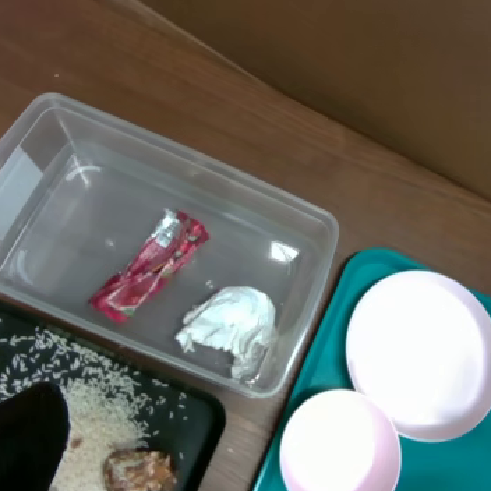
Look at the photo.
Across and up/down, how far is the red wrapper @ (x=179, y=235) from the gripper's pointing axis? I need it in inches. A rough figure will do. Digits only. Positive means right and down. [-4, +5]
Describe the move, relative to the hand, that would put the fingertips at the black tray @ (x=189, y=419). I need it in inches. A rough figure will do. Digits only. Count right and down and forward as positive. [-4, +11, +11]
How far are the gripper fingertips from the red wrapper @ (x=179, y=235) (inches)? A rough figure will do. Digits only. 16
